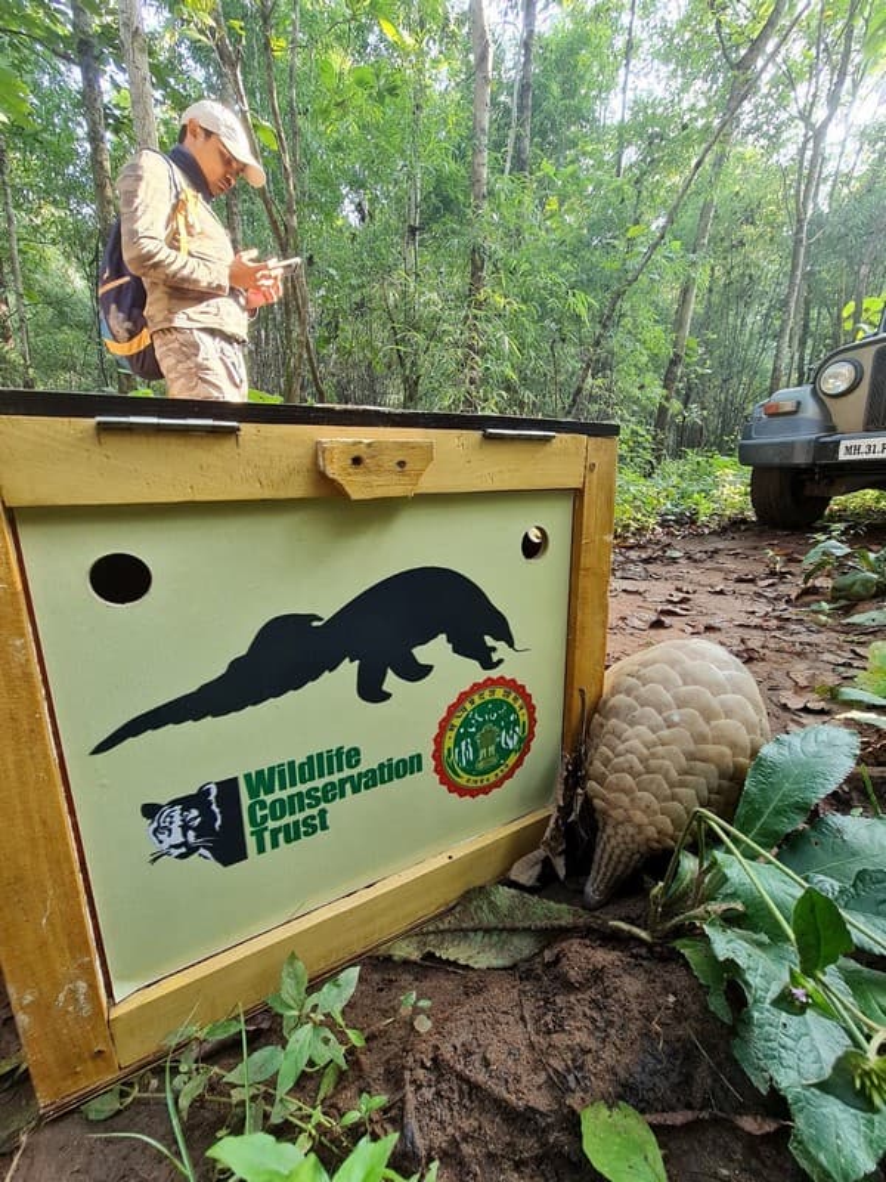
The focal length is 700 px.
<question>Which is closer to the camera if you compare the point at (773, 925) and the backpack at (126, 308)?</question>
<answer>point at (773, 925)</answer>
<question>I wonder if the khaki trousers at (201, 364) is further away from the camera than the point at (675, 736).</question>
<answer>Yep</answer>
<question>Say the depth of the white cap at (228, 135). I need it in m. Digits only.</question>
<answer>1.50</answer>
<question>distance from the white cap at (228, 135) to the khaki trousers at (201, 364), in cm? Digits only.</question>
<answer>49</answer>
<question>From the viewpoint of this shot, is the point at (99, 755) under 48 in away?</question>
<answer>Yep</answer>
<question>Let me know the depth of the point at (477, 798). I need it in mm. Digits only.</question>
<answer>1083</answer>
